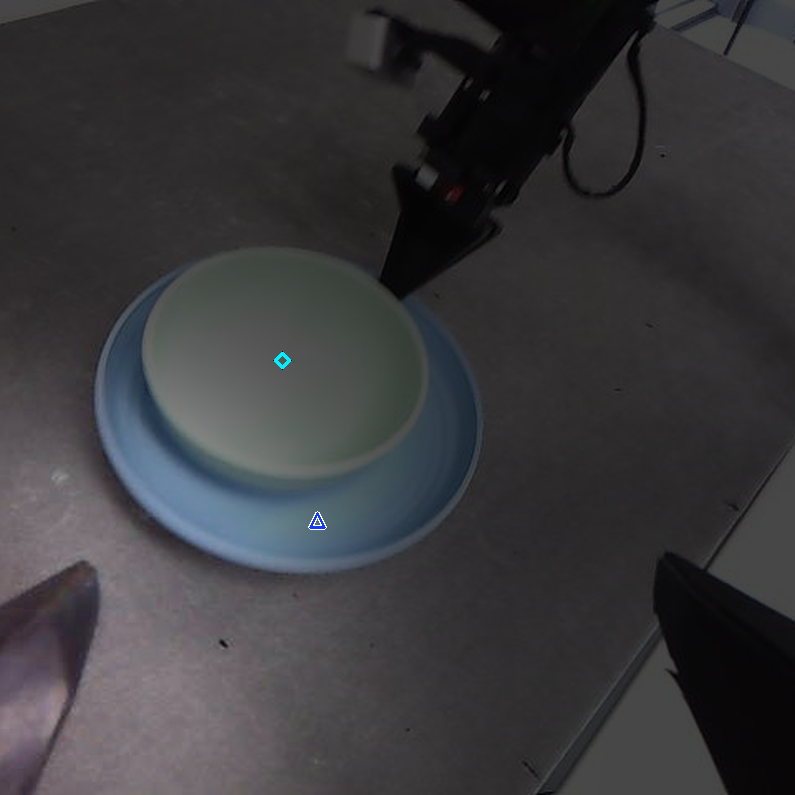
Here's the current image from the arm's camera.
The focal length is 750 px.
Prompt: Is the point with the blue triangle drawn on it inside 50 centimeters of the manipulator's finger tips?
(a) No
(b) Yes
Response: (b)

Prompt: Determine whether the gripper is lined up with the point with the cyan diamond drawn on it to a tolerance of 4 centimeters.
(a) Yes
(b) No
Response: (b)

